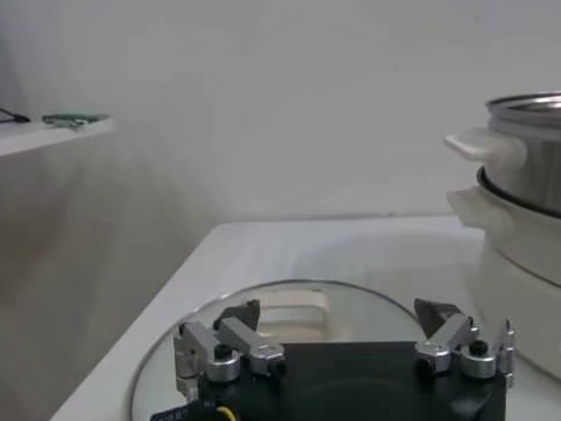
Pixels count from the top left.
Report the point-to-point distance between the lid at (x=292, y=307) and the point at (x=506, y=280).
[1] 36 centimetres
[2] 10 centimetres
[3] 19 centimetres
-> 3
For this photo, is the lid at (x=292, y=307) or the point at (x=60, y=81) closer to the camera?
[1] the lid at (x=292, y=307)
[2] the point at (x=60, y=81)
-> 1
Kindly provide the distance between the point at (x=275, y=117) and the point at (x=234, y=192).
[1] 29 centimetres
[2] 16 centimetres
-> 2
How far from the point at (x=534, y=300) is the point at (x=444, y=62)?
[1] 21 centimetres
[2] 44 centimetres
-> 2
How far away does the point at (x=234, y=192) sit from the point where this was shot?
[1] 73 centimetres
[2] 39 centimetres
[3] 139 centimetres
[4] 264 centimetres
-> 1
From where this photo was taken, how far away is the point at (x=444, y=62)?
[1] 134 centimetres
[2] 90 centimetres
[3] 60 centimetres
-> 3
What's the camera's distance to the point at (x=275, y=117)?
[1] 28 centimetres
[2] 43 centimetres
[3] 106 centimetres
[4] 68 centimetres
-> 4
